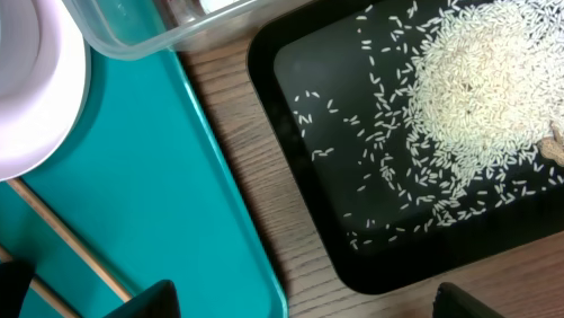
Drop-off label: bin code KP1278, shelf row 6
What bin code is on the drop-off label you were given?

KP1278

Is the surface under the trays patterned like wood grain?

Yes, it looks like wood.

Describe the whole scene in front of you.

On the right, a black tray with rounded corners holds a pile of white grains, with some scattered loosely around it. On the left is a teal tray or mat with two thin brown sticks and part of a pale round dish, and a clear plastic container sits at the top. Dark gripper parts show along the bottom and left edges.

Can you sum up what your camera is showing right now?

I see a black tray with white rice-like grains beside a teal surface holding light-coloured dishware and two thin sticks, all on a wooden tabletop.

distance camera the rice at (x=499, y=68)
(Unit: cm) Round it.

about 24 cm

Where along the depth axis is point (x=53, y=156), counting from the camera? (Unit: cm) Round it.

about 29 cm

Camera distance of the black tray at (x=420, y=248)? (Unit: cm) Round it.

about 26 cm

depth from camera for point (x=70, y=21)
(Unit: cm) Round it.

about 26 cm

